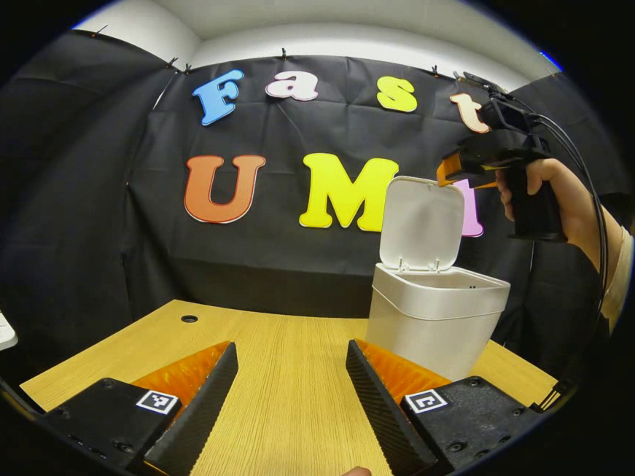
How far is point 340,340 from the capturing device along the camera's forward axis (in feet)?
1.847

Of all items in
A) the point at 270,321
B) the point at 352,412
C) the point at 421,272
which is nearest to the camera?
the point at 352,412

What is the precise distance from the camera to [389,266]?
16.31 inches

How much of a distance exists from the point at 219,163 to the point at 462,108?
104.6 centimetres

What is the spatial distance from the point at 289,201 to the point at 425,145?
0.558 metres

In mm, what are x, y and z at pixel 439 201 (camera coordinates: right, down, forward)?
(230, -79, 394)

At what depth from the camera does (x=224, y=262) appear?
2.293 ft

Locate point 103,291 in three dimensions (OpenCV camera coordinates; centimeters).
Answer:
(-71.5, 20.0, 51.7)

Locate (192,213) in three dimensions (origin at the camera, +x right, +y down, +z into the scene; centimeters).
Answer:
(-41.3, -9.8, 69.2)

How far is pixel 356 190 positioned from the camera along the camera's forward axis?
0.724 metres

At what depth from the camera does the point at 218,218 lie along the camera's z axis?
703 millimetres

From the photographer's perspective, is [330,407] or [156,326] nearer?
[330,407]

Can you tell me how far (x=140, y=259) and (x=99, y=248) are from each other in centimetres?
17.2

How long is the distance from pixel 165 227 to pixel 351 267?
0.644 metres

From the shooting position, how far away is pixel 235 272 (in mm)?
701

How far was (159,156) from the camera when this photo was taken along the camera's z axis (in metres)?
0.663

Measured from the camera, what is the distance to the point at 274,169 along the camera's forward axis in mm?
715

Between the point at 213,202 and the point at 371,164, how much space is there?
539mm

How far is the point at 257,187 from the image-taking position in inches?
27.99

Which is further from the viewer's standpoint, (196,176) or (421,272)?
(196,176)

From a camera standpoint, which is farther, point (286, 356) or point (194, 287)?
point (194, 287)

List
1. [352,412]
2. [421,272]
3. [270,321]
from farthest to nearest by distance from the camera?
[270,321], [421,272], [352,412]

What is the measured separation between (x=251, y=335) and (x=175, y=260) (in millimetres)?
402
